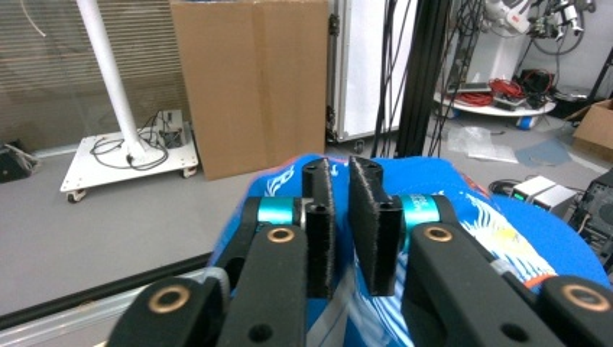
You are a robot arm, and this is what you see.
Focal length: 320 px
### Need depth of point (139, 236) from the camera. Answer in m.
approx. 1.37 m

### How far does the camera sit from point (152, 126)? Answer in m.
approx. 1.99 m

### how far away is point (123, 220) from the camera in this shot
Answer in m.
approx. 1.46 m

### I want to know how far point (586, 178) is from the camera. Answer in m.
approx. 1.78 m

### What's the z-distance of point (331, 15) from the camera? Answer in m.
approx. 1.63 m

